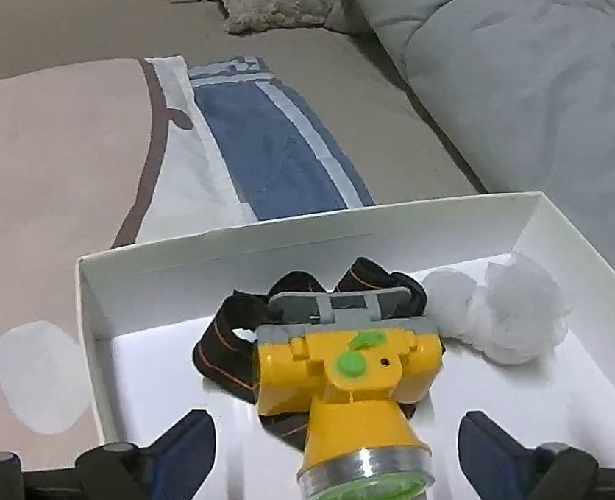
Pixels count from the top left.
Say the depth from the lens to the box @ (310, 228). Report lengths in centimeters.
about 25.6 centimeters
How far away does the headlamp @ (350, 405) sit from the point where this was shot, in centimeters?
about 19.0 centimeters
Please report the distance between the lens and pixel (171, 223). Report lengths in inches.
about 11.6 inches
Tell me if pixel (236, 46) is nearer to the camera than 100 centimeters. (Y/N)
Y
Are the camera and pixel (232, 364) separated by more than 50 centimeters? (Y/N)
N
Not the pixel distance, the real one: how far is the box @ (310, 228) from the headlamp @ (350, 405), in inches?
about 3.7 inches
